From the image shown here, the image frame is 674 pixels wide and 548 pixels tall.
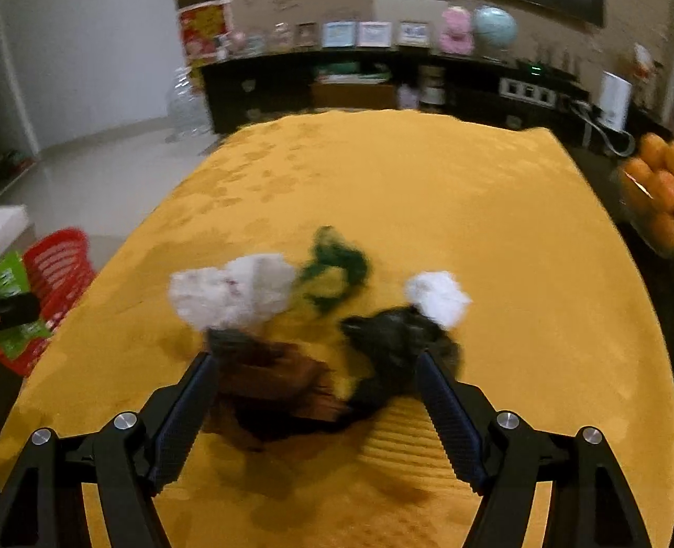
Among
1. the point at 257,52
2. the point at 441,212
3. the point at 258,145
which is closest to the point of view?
the point at 441,212

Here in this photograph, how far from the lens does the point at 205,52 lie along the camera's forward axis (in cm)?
145.1

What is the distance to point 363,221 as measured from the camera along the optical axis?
30.0 cm

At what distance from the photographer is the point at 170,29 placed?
137.0 centimetres

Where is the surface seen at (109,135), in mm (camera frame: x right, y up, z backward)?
(-1830, 1137, -1974)

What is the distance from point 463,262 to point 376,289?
0.266 feet

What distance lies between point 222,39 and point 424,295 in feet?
5.090

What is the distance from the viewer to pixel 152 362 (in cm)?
19.6

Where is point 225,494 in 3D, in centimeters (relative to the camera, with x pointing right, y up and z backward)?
(-5.8, -11.9, -13.7)

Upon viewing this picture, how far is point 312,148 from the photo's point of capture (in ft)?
1.404

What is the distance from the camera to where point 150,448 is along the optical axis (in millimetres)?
61

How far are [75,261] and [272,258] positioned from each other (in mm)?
233

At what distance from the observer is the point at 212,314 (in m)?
0.193

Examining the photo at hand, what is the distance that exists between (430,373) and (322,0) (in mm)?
1791

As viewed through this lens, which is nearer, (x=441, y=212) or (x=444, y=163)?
(x=441, y=212)

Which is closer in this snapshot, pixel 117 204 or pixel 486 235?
pixel 486 235

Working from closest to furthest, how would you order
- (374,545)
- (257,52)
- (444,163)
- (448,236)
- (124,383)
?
(374,545) < (124,383) < (448,236) < (444,163) < (257,52)

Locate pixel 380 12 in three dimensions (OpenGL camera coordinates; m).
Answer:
(0.237, 1.281, -1.192)

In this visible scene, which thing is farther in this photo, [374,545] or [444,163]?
[444,163]

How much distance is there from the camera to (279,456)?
0.155 meters

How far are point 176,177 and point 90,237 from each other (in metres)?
0.473

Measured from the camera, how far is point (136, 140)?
1802mm

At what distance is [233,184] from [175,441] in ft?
1.127
